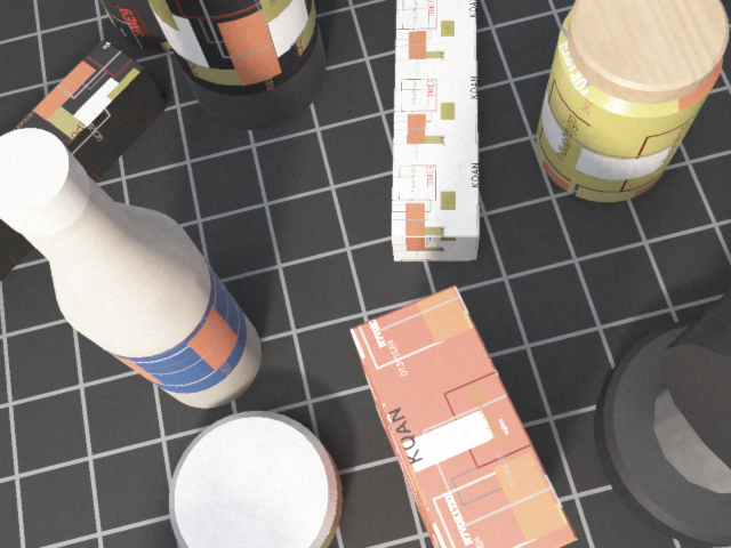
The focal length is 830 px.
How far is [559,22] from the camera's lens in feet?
1.744

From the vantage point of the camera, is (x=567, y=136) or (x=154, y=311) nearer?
(x=154, y=311)

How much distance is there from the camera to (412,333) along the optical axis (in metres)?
0.280

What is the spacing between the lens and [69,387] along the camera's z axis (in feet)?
1.552

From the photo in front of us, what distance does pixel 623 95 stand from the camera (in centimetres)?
38.4

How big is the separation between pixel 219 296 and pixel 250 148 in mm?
163

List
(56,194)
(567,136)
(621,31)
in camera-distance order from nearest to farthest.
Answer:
(56,194) → (621,31) → (567,136)

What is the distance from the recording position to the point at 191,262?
0.340 meters

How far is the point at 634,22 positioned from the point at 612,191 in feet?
0.353

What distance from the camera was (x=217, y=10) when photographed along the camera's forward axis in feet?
1.350

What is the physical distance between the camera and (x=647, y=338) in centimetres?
42.5

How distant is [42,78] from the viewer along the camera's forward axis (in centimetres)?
54.7

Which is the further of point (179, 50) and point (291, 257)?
point (291, 257)

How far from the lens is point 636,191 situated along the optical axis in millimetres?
472

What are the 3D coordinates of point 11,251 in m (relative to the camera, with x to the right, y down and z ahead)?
(-0.209, -0.013, 0.490)

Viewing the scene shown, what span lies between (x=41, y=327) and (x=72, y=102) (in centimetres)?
13.3

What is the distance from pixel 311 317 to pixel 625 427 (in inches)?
7.10

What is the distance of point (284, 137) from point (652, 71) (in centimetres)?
22.9

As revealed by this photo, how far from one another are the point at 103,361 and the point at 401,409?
0.859 ft

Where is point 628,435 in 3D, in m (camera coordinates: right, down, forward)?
(0.129, 0.079, 0.406)

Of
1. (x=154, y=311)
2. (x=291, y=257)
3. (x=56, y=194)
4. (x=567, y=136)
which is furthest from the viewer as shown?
(x=291, y=257)

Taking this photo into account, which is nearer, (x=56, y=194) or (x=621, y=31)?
(x=56, y=194)

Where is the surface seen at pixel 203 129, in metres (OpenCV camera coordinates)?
(-0.102, -0.091, 0.525)
